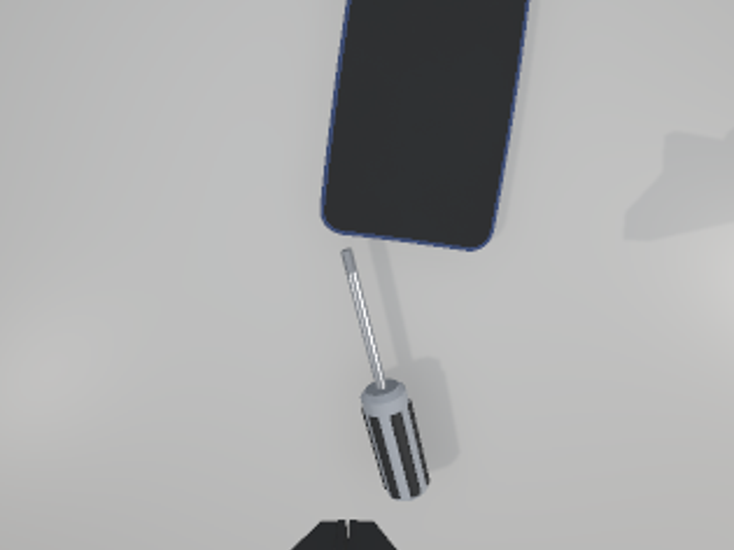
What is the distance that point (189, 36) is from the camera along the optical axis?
205 millimetres

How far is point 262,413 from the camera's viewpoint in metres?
0.252

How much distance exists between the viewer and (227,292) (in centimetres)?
23.6

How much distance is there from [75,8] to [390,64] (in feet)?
0.519

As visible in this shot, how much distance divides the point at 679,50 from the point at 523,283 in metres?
0.146

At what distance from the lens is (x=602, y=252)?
229 mm

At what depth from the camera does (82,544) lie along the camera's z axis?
0.282 meters

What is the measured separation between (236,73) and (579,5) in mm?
158

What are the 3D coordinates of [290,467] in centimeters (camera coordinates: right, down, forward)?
(-4.3, 10.5, 26.1)

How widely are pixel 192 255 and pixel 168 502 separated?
15.5 cm

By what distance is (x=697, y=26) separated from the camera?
0.648 ft

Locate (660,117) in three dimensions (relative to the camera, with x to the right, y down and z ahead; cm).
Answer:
(14.0, -8.2, 21.1)

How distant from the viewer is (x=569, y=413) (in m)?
0.251

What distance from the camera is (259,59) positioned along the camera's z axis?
0.209 meters
